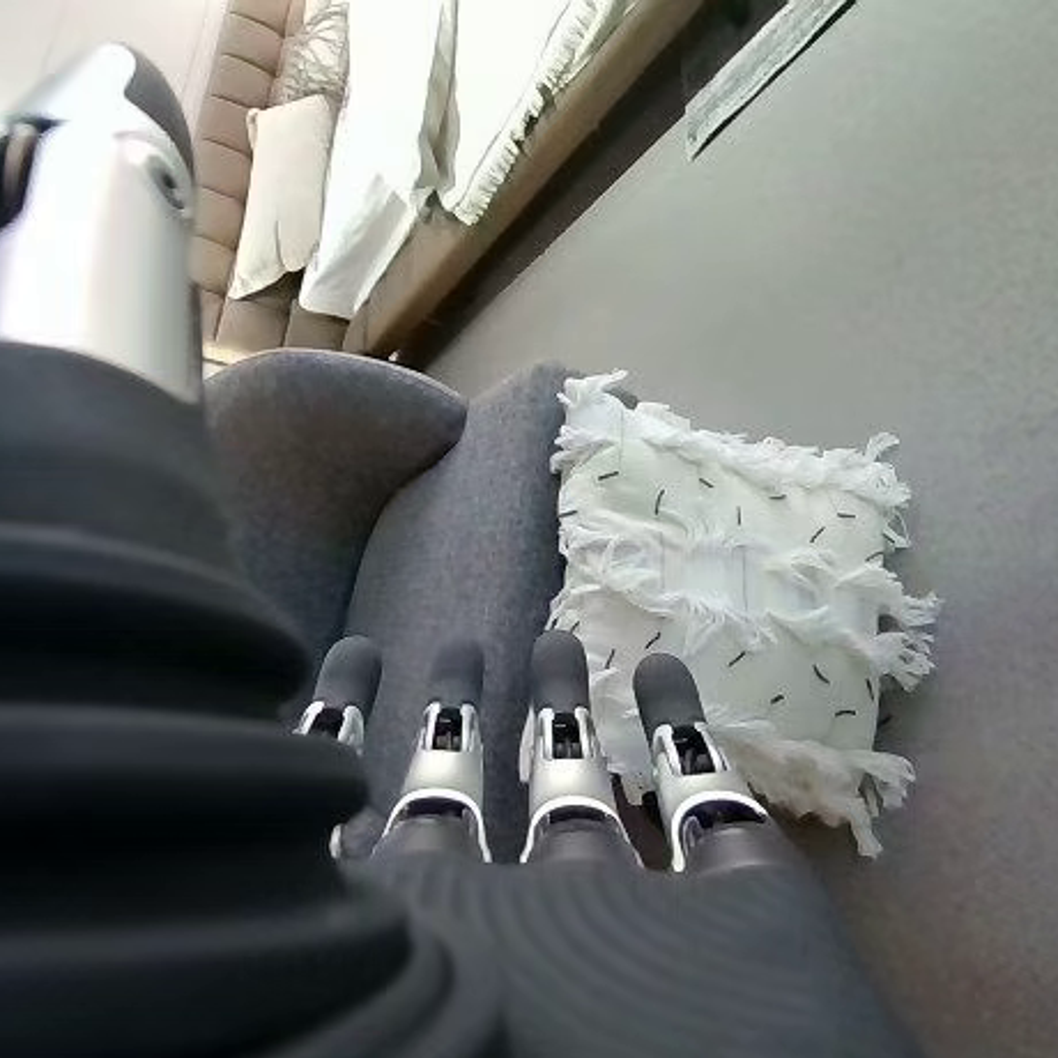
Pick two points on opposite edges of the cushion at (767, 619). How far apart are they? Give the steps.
Actual span ≈ 38.4 cm
Endpoints: (565, 572), (932, 658)
Span in the image = √((932 - 565)² + (658 - 572)²) = 377 px
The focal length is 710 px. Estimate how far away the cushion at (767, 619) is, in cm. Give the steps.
Depth = focal length × actual span / span in the image = 710 × 38.4 / 377 = 72.3 cm
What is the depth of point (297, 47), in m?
2.599
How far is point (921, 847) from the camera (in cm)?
71.1
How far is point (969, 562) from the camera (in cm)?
73.7
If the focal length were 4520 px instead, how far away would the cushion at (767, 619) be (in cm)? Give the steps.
Depth = focal length × actual span / span in the image = 4520 × 38.4 / 377 = 460.4 cm
